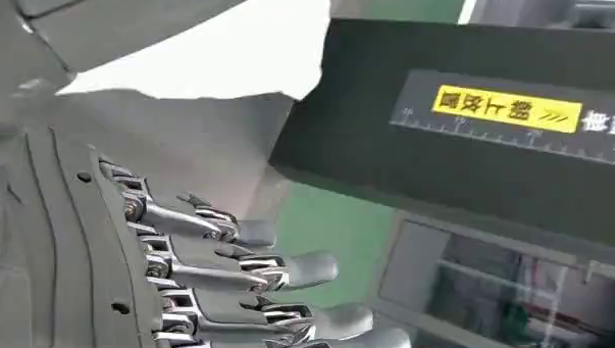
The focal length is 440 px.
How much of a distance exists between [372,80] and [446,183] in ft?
0.35

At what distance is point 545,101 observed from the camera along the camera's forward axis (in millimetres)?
283

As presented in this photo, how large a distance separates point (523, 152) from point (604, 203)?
53mm

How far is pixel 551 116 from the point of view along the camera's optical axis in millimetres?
277

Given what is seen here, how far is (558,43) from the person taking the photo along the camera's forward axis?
294 mm

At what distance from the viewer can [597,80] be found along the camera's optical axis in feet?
0.90

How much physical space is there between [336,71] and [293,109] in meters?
0.05

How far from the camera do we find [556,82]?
11.18 inches

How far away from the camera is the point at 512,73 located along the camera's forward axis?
299 millimetres

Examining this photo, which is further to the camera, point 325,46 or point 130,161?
point 325,46

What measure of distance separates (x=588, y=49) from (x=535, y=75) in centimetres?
3.6

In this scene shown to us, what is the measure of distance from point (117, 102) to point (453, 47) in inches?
9.28

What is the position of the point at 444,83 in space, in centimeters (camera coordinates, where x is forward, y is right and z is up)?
(31.8, 9.9, 6.6)

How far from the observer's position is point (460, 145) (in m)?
0.29

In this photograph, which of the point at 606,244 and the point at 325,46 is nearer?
the point at 606,244

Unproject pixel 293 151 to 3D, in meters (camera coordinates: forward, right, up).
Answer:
(0.352, -0.011, 0.018)

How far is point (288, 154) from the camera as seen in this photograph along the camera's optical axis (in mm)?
353

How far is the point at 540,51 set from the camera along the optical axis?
29.7 cm

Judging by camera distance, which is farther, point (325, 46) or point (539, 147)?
point (325, 46)

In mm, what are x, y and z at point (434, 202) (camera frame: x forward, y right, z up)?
(287, 83, -19)

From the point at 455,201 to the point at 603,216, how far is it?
81 millimetres
